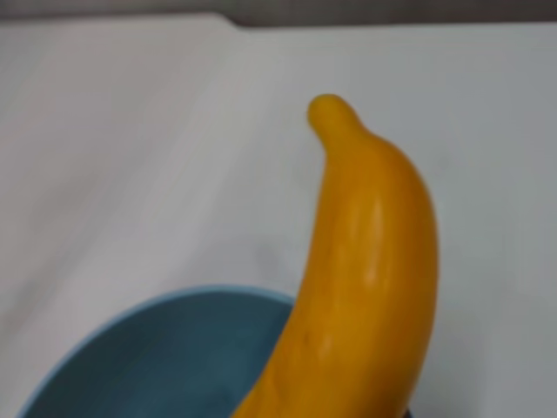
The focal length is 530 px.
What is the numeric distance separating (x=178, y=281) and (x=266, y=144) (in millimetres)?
124

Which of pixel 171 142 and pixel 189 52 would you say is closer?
pixel 171 142

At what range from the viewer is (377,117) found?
381mm

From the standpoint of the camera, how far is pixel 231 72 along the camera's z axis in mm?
470

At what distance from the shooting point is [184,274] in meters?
0.35

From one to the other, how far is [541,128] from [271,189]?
0.583ft

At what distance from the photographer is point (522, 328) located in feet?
0.87

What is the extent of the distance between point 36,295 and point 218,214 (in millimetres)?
141

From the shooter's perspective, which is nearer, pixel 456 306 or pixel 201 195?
pixel 456 306

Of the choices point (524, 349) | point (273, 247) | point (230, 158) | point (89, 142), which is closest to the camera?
point (524, 349)

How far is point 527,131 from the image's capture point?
0.33 meters

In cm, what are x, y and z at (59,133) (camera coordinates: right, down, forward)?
(-20.9, -7.1, 49.4)

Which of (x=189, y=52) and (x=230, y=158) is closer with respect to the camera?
(x=230, y=158)

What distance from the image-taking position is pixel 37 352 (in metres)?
0.35

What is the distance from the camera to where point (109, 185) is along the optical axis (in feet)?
1.40

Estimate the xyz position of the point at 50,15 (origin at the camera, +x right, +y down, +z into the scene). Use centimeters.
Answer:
(-28.8, -24.0, 65.3)

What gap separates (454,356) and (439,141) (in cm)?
14.7

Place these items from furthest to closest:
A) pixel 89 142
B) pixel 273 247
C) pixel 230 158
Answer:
pixel 89 142, pixel 230 158, pixel 273 247

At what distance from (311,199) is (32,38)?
1.549 feet

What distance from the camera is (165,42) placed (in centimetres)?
53.7

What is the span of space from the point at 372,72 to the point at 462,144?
0.344 ft

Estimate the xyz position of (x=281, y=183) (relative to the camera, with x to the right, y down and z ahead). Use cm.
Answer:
(-0.2, -1.9, 37.0)

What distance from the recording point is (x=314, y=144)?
0.38 metres
